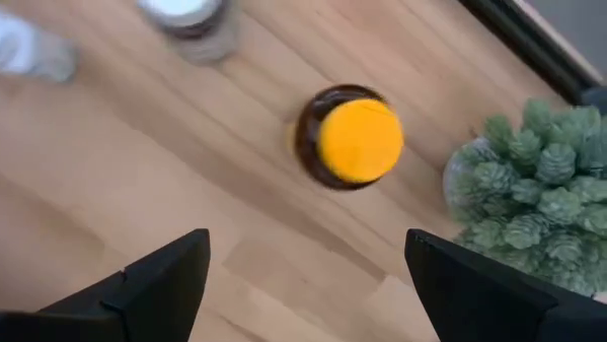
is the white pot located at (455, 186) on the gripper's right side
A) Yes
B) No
A)
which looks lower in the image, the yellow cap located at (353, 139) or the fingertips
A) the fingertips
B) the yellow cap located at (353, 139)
A)
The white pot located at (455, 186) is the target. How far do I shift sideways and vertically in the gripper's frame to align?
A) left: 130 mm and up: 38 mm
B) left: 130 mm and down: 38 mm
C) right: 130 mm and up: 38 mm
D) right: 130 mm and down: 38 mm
D)
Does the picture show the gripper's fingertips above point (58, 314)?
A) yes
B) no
A)
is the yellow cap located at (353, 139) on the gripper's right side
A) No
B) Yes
B)
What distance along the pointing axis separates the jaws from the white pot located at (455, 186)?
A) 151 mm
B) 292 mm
A)
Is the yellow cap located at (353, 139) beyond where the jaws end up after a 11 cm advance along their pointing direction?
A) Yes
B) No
B)
